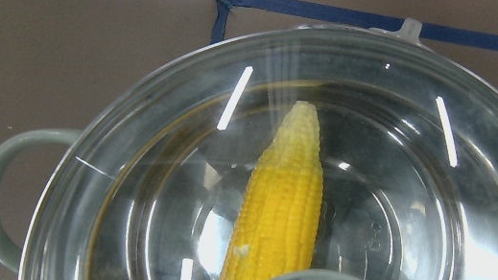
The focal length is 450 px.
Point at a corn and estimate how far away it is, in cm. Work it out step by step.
Location: (276, 224)
Opposite edges: (230, 239), (310, 264)
Size in the image = sqrt((310 - 230)^2 + (264 - 239)^2) = 84 px
Physical size ≈ 4.5 cm
Depth = focal length * physical size / size in the image = 450 * 4.5 / 84 = 24.1 cm
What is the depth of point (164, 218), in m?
0.28
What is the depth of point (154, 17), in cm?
29.7
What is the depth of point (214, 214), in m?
0.29
